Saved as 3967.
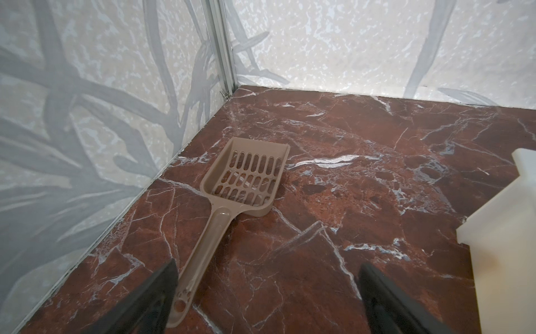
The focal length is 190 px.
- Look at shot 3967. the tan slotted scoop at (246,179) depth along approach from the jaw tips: 14.7 centimetres.
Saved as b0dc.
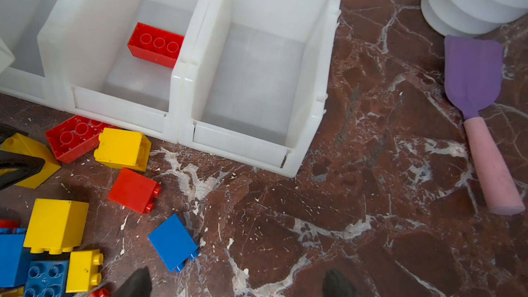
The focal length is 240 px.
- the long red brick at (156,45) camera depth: 27.6 centimetres.
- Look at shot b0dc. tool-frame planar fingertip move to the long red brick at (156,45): Left by 9.4 centimetres; up by 6.0 centimetres.
